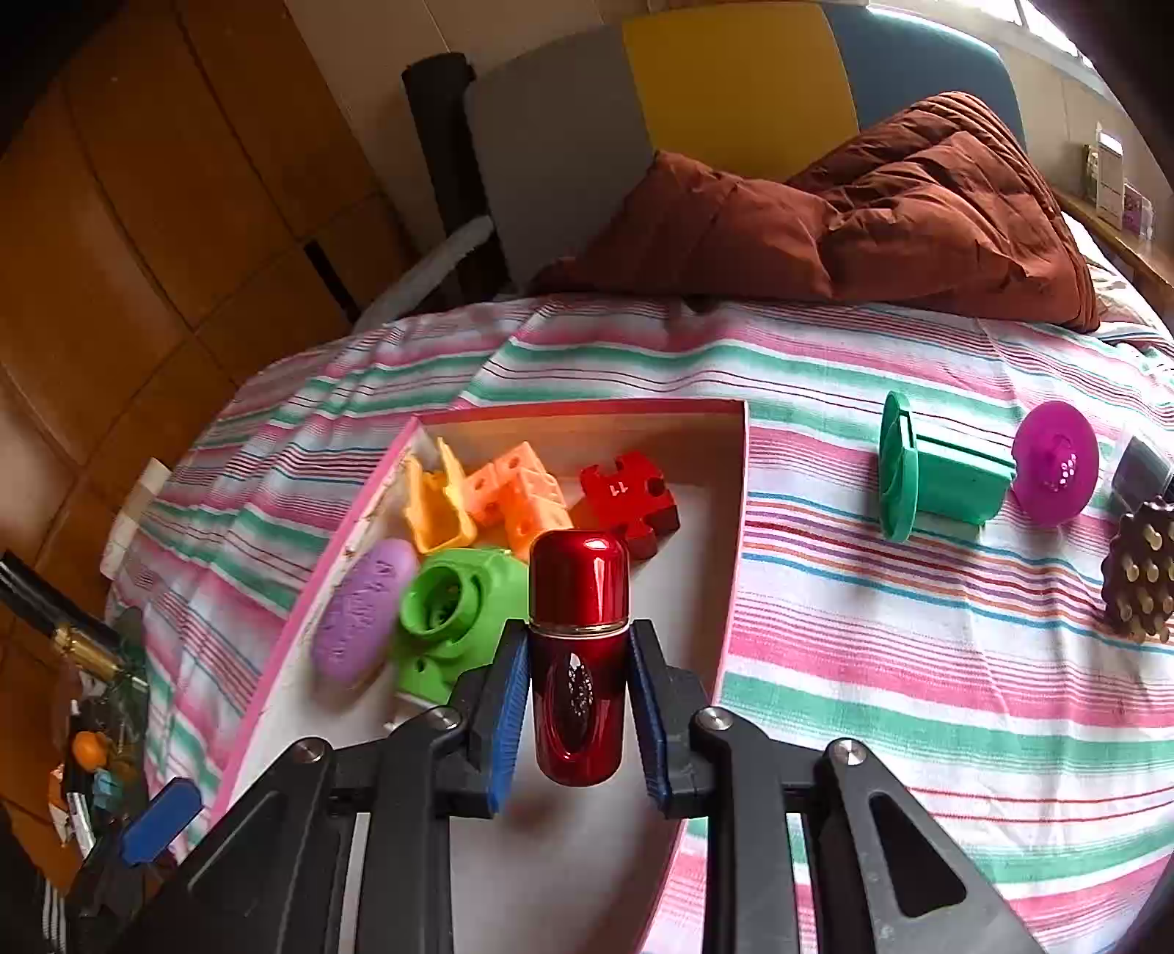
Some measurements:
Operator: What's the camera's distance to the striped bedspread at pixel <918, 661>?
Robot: It's 4.8 in away.
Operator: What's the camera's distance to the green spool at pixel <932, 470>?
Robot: It's 5.3 in away.
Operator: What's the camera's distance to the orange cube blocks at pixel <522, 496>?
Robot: It's 7.5 in away.
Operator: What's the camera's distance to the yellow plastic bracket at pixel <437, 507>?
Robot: It's 8.3 in away.
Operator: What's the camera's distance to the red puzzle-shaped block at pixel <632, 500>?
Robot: It's 7.2 in away.
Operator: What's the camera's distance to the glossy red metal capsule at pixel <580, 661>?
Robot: It's 4.2 in away.
